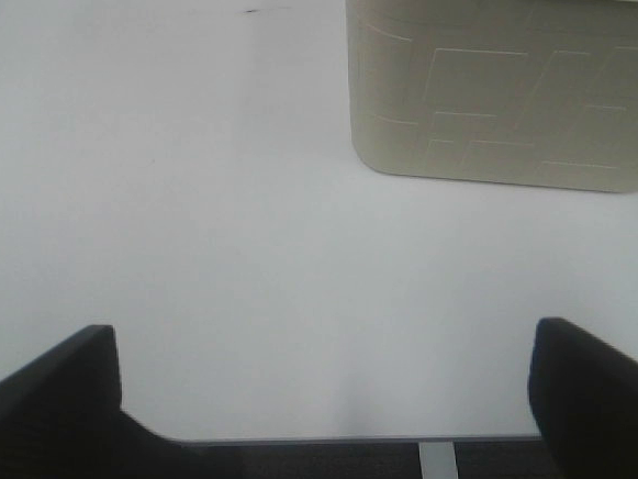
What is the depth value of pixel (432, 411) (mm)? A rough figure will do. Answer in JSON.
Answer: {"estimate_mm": 303}
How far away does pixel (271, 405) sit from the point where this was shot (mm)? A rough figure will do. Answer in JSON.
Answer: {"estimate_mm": 304}
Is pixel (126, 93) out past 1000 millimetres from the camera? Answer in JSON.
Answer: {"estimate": false}
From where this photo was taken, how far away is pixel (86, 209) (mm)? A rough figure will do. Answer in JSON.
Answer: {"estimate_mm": 367}
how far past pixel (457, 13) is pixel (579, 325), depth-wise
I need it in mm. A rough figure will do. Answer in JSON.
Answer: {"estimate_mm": 82}
